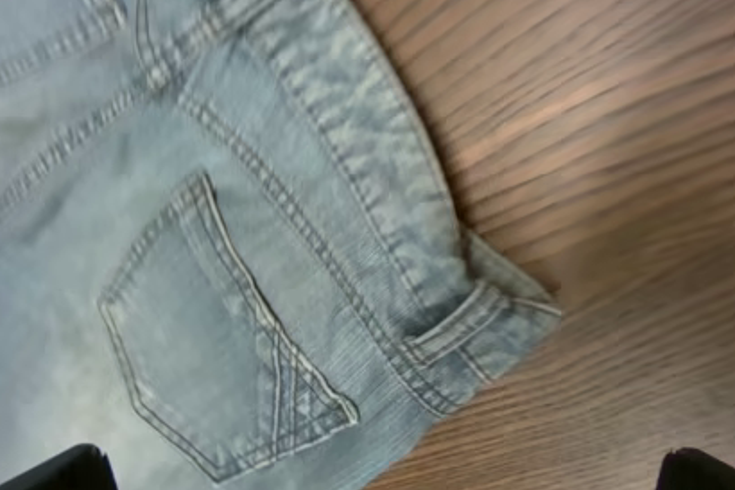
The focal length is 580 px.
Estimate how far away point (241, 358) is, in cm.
28.8
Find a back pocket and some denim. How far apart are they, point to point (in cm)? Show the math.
Back pocket: at (228, 390), depth: about 29.6 cm
Denim: at (135, 205), depth: about 29.4 cm
Gap across the image: about 10.5 cm
Depth gap = 29.6 - 29.4 = 0.2 cm
Distance = sqrt(gap across the image^2 + depth gap^2) = sqrt(10.5^2 + 0.2^2) = 10.5 cm
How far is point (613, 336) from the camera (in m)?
0.223
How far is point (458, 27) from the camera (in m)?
0.221
